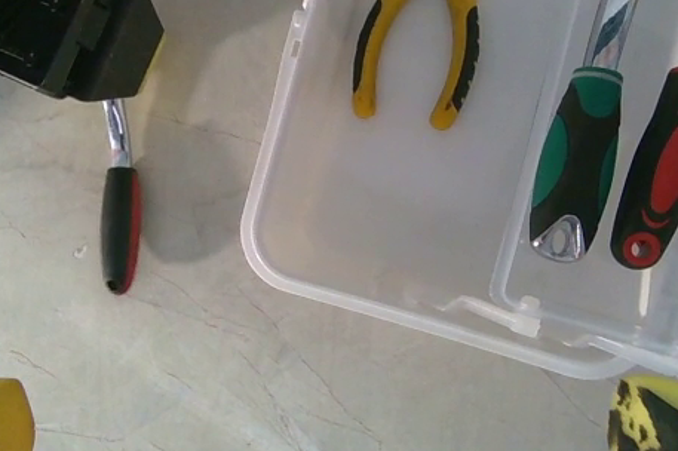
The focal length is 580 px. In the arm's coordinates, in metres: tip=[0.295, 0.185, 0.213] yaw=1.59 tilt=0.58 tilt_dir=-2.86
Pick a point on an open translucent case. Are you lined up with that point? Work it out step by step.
Open translucent case: at (346, 297)
Going straight down, the gripper lands at: (376, 316)
Offset right in the image ≈ -0.011 m
Offset up in the image ≈ 0.007 m
Image right, in the arm's axes = (cos(yaw), sin(yaw)) = (cos(1.59), sin(1.59)) = (-0.019, 1.000)
Image up, in the arm's axes = (-sin(yaw), cos(yaw)) = (-1.000, -0.019)
Move = offset right * image right + offset up * image up = -0.011 * (-0.019, 1.000) + 0.007 * (-1.000, -0.019) = (-0.007, -0.011) m
New position = tip + move = (0.295, 0.185) + (-0.007, -0.011) = (0.288, 0.174) m
Length of the move = sqrt((-0.007)^2 + (-0.011)^2) = 0.013 m
Lined up (within 0.02 m)? 0.013 < 0.02, so yes
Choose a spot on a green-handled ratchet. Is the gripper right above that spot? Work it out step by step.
Green-handled ratchet: at (591, 128)
Going straight down, the gripper lands at: (376, 316)
Offset right in the image ≈ 0.073 m
Offset up in the image ≈ 0.064 m
Image right, in the arm's axes = (cos(yaw), sin(yaw)) = (cos(1.59), sin(1.59)) = (-0.019, 1.000)
Image up, in the arm's axes = (-sin(yaw), cos(yaw)) = (-1.000, -0.019)
Move = offset right * image right + offset up * image up = 0.073 * (-0.019, 1.000) + 0.064 * (-1.000, -0.019) = (-0.065, 0.072) m
New position = tip + move = (0.295, 0.185) + (-0.065, 0.072) = (0.230, 0.257) m
Length of the move = sqrt((-0.065)^2 + 0.072^2) = 0.097 m
Lined up (within 0.02 m)? 0.097 >= 0.02, so no
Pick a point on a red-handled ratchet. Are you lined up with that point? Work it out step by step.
Red-handled ratchet: at (671, 165)
Going straight down, the gripper lands at: (376, 316)
Offset right in the image ≈ 0.096 m
Offset up in the image ≈ 0.050 m
Image right, in the arm's axes = (cos(yaw), sin(yaw)) = (cos(1.59), sin(1.59)) = (-0.019, 1.000)
Image up, in the arm's axes = (-sin(yaw), cos(yaw)) = (-1.000, -0.019)
Move = offset right * image right + offset up * image up = 0.096 * (-0.019, 1.000) + 0.050 * (-1.000, -0.019) = (-0.052, 0.095) m
New position = tip + move = (0.295, 0.185) + (-0.052, 0.095) = (0.243, 0.280) m
Length of the move = sqrt((-0.052)^2 + 0.095^2) = 0.108 m
Lined up (within 0.02 m)? 0.108 >= 0.02, so no
